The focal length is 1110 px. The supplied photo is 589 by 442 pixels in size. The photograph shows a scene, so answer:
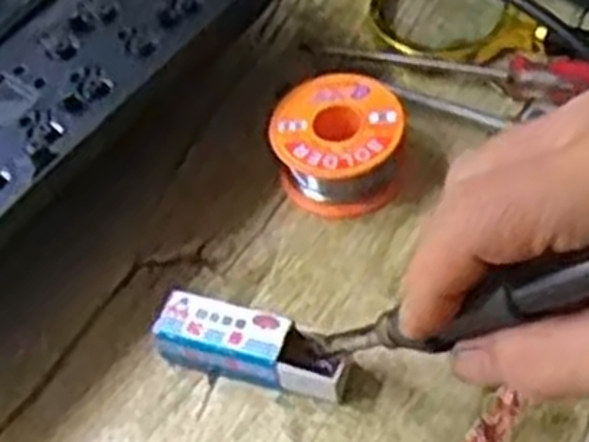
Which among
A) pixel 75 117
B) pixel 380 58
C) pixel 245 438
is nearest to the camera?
pixel 245 438

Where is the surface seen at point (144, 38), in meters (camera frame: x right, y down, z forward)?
(-0.062, -0.076, 0.467)

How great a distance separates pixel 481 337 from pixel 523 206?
52mm

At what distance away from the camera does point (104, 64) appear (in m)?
0.460

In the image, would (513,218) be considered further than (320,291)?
No

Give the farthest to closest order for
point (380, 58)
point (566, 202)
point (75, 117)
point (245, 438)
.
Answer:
point (380, 58)
point (75, 117)
point (245, 438)
point (566, 202)

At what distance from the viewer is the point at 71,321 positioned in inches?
17.58

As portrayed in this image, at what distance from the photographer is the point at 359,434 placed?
40.1 centimetres

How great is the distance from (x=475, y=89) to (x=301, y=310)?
0.436ft

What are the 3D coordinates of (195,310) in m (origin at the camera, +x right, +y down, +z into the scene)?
(-0.037, 0.033, 0.417)

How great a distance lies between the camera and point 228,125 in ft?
1.614

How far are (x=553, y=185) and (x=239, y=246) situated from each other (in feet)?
0.649

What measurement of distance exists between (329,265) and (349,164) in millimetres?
41

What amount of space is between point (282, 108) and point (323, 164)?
0.036 metres

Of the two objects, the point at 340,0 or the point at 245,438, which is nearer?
the point at 245,438

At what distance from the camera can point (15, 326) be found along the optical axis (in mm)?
447

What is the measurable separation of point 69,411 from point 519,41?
0.251m

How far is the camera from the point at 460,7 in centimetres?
51.1

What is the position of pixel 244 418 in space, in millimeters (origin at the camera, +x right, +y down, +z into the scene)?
(-19, 73, 410)

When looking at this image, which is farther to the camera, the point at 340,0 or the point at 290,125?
the point at 340,0

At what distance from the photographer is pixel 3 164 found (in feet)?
1.414

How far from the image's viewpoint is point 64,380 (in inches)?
17.04

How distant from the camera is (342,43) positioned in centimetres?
51.1
